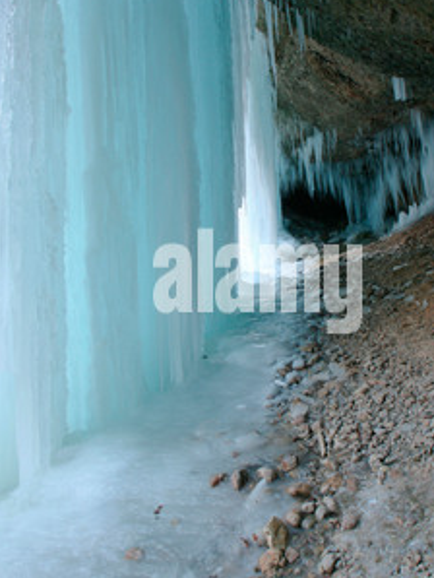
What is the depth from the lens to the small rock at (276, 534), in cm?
226.8
